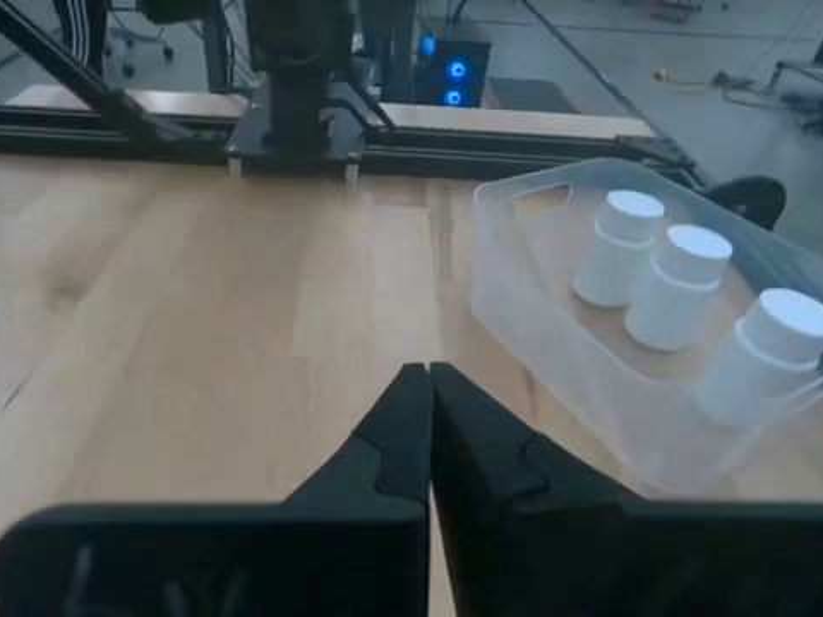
If someone slid the bottle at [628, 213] over to the white cap at [789, 324], would it travel up or down in the frame?
=> Down.
Is the bottle narrow enough for the fingers, given they open to 5 centimeters? Write 1 for yes and 0 for no.
=> 1
Where is the bottle relative to the white cap at [789, 324] in the image, left or right?
=> Left.
